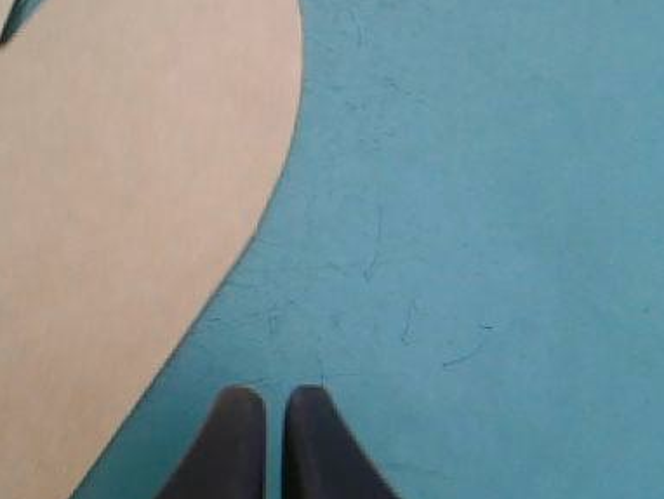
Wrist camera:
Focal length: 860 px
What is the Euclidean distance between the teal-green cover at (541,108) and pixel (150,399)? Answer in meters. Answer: 0.166 m
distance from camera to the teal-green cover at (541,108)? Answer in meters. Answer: 0.307 m
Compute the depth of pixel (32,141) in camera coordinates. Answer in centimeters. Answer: 27.1 cm
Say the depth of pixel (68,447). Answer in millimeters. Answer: 259 mm
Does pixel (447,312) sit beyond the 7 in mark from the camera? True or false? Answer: true
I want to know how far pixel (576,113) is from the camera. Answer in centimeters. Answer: 30.9 cm
